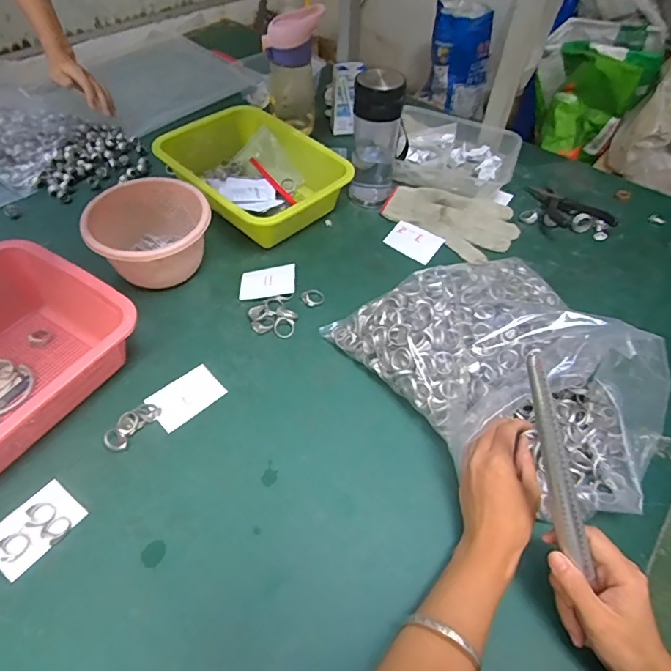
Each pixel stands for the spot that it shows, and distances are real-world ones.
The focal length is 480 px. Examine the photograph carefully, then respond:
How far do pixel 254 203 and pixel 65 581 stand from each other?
0.496 meters

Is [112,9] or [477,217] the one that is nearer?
[477,217]

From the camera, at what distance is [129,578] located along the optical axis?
1.379 ft

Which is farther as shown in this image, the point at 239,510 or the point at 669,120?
the point at 669,120

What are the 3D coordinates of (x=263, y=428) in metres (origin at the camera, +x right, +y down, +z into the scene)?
(-0.077, 0.099, 0.511)

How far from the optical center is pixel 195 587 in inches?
16.39

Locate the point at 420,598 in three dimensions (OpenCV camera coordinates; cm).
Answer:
(7.4, 22.9, 41.8)

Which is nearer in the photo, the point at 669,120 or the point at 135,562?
the point at 135,562

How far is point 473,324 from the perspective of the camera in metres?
0.524

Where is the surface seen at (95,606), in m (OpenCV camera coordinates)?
(-0.204, 0.231, 0.408)

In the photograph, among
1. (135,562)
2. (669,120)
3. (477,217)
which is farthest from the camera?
(669,120)

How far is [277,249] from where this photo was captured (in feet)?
2.251

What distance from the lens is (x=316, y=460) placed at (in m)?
0.491

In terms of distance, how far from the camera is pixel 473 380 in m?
0.500

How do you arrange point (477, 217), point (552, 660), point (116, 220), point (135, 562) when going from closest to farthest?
point (552, 660)
point (135, 562)
point (116, 220)
point (477, 217)

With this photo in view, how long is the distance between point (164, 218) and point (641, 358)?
1.941 ft

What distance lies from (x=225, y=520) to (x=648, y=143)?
160.2 cm

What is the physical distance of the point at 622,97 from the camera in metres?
1.527

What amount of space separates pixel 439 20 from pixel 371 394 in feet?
7.154

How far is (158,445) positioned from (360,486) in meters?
0.209

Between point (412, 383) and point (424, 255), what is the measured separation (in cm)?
25.8

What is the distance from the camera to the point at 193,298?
622 millimetres

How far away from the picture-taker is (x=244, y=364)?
1.836 feet
